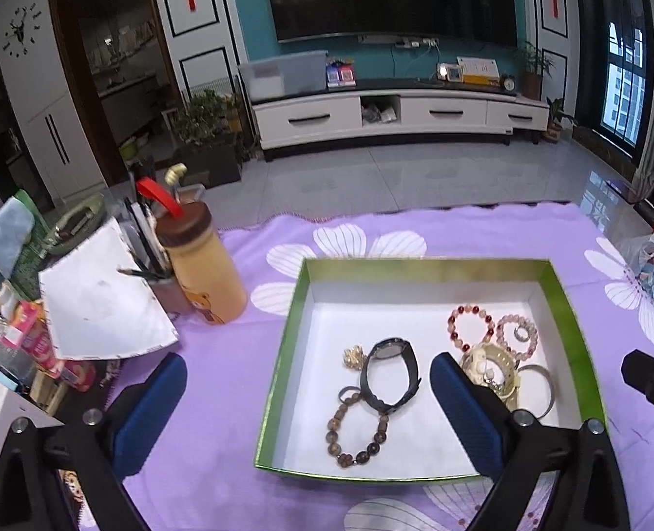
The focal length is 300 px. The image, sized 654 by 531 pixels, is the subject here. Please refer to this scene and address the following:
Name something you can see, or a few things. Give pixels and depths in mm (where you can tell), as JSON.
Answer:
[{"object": "cream watch", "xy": [490, 374]}, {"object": "gold brooch", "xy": [355, 356], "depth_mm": 284}, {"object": "red bead bracelet", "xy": [453, 331]}, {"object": "pink bead bracelet", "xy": [505, 326]}, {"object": "white paper", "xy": [98, 306], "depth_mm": 283}, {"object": "brown bead bracelet", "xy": [356, 440]}]

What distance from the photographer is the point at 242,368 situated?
29.7 cm

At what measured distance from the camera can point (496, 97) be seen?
57.83 inches

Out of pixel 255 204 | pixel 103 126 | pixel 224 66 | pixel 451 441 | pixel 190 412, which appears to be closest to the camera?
pixel 451 441

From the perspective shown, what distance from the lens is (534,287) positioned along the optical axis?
293 mm

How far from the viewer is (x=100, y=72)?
87.70 inches

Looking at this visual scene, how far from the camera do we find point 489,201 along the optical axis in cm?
126.5

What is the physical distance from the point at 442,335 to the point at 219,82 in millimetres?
1973

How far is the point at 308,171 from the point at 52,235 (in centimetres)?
137.5

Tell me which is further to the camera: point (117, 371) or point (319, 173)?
point (319, 173)

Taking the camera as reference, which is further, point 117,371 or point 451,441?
point 117,371

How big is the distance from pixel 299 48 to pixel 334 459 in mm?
2008

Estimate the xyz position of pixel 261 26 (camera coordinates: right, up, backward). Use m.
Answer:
(-0.373, 1.482, -1.377)

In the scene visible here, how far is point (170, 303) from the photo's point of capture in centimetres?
33.8

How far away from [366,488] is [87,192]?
2.91 m

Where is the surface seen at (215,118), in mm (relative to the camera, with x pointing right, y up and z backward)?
(-672, 910, -1586)

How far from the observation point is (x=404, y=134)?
5.535 feet

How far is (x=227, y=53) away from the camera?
4.783 feet
